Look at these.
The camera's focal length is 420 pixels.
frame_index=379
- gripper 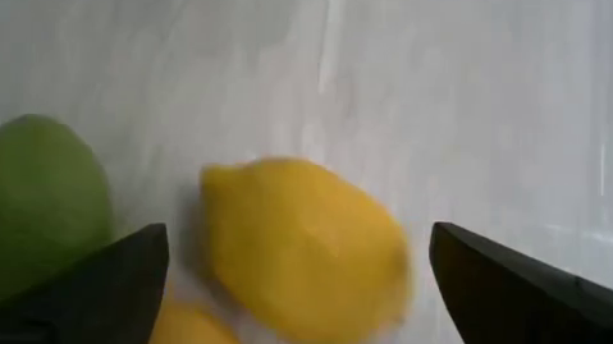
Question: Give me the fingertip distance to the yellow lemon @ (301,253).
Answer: Distance is 0.4 cm.

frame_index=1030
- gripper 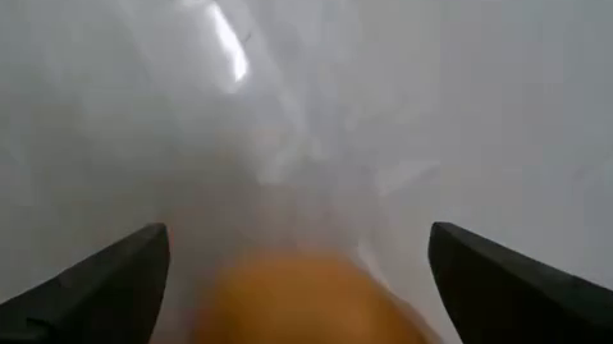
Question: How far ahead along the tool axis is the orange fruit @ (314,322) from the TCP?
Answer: 2.2 cm along the approach axis.

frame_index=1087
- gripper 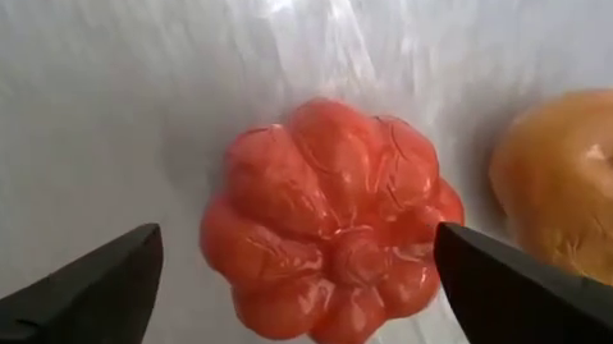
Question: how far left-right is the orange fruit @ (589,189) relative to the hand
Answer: Close to 9.6 cm right.

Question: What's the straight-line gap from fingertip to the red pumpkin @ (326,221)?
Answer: About 1.3 cm from the red pumpkin @ (326,221).

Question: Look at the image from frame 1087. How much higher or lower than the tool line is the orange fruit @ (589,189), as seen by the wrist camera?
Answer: Around 0.4 cm up, I think.

